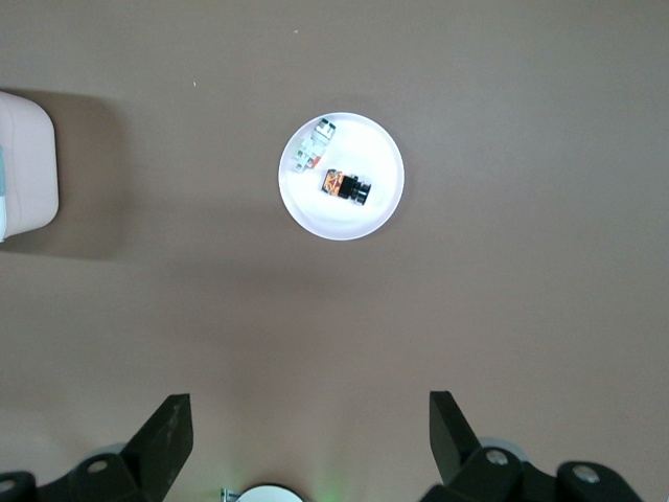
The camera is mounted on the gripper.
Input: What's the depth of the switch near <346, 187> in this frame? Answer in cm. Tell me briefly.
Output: The depth of the switch near <346, 187> is 58 centimetres.
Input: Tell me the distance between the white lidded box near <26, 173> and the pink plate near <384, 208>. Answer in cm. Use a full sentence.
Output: Taking depth into account, the white lidded box near <26, 173> and the pink plate near <384, 208> are 50 centimetres apart.
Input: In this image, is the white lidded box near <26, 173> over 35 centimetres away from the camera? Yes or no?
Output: yes
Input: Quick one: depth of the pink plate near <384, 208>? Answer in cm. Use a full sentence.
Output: From where the picture was taken, the pink plate near <384, 208> is about 61 centimetres away.
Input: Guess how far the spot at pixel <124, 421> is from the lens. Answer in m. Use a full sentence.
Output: The distance between the lens and the spot at pixel <124, 421> is 0.72 metres.
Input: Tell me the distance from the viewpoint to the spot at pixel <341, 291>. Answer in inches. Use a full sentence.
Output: The spot at pixel <341, 291> is at a depth of 25 inches.
